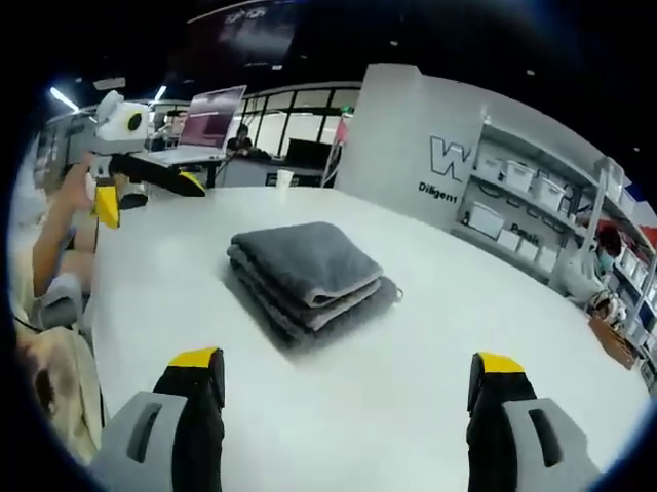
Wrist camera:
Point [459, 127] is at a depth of 205.6cm.
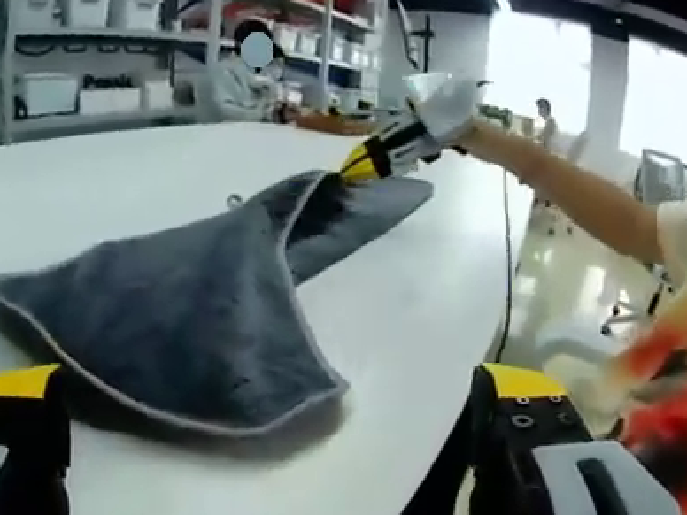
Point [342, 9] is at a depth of 432.5cm.
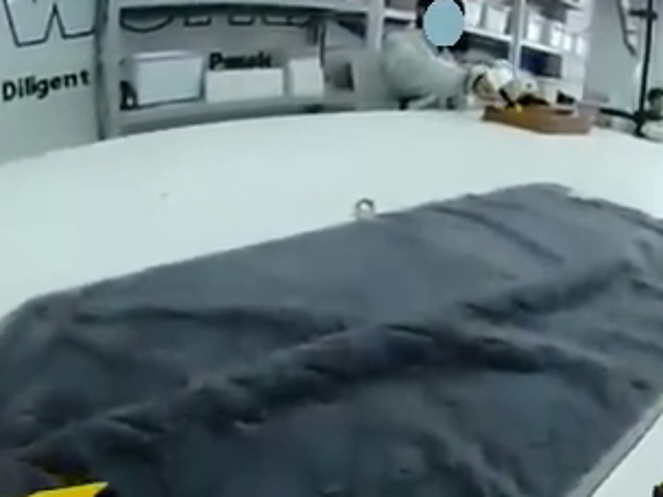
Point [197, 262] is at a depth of 35.1cm.
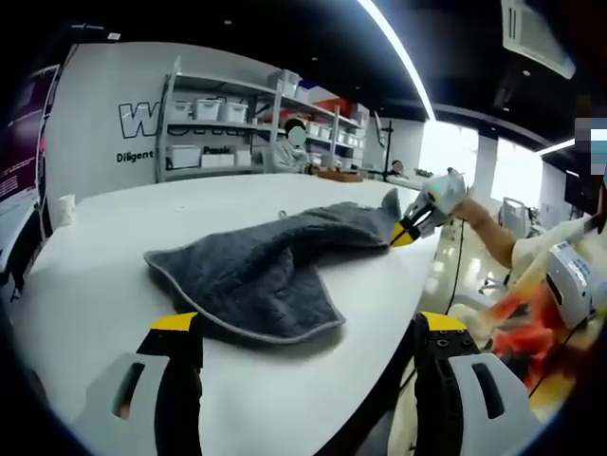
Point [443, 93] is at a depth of 292.8cm.
